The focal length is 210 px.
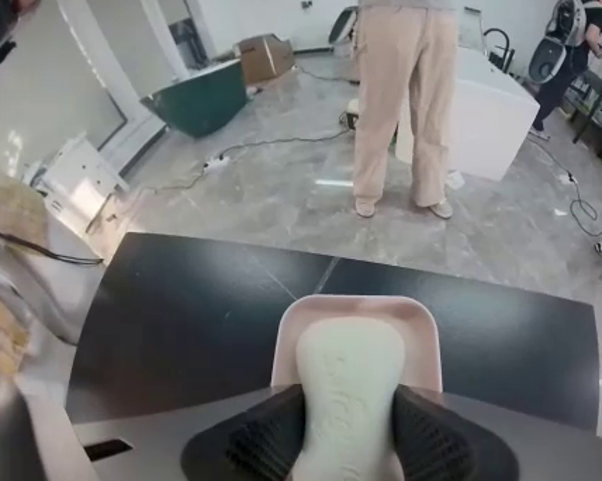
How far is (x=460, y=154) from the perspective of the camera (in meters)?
1.147

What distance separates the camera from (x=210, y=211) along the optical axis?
4.457ft

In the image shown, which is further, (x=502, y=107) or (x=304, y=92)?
(x=304, y=92)

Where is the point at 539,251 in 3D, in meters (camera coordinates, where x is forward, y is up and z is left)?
(0.793, 0.014, -1.390)

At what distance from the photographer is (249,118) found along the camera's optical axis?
209.7 centimetres

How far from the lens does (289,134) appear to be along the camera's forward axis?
174.6cm

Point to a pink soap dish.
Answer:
(359, 308)

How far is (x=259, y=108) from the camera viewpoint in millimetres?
2216

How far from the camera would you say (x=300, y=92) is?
2356 mm

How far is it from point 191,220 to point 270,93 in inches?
79.30

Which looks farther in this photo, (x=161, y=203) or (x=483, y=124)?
(x=161, y=203)

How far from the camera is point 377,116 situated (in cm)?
77.7

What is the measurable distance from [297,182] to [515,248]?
4.482 feet

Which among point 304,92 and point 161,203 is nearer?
point 161,203

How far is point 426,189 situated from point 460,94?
2.012 feet

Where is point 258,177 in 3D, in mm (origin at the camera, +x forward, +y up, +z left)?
(1459, 417, 289)

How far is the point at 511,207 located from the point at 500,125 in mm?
533

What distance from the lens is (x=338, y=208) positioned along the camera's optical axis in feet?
3.831
